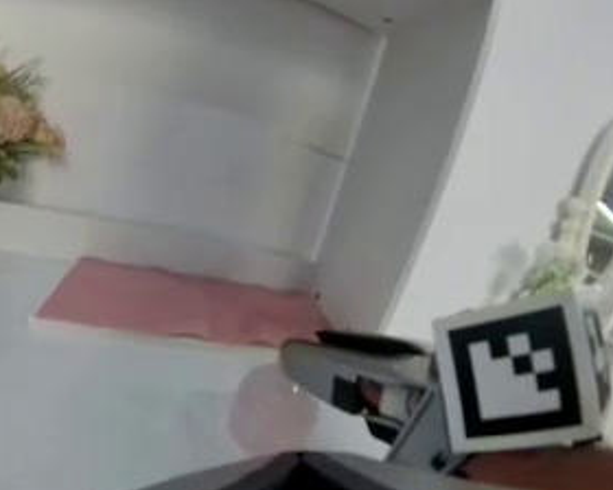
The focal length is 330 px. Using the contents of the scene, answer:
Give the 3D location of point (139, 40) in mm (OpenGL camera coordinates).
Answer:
(-238, 309, -422)

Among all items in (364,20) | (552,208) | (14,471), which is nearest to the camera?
(14,471)

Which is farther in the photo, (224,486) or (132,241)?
(132,241)

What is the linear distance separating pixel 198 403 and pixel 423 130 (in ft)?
1.373

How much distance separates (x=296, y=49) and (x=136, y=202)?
350 mm

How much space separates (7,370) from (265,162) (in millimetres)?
449

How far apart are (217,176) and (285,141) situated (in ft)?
0.408

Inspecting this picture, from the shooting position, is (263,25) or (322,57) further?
(322,57)

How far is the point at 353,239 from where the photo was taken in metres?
0.521

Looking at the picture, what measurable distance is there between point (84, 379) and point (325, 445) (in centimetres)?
23.1

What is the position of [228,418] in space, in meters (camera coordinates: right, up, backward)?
(-0.068, -0.154, -0.262)

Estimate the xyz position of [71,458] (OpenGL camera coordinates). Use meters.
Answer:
(-0.165, -0.146, -0.169)

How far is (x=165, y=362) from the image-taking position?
1.012 ft

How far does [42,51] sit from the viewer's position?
1.225ft

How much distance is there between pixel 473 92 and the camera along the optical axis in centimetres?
35.5

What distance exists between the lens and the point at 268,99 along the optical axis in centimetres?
51.1

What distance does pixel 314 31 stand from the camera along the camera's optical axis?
50.2cm

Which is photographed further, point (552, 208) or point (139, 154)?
point (552, 208)

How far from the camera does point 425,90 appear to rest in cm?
43.2

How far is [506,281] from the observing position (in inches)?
32.66

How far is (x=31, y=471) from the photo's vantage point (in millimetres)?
145

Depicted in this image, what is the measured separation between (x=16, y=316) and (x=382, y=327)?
43.9 cm

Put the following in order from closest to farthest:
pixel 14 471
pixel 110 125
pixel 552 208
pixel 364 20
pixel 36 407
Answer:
pixel 14 471
pixel 36 407
pixel 110 125
pixel 364 20
pixel 552 208
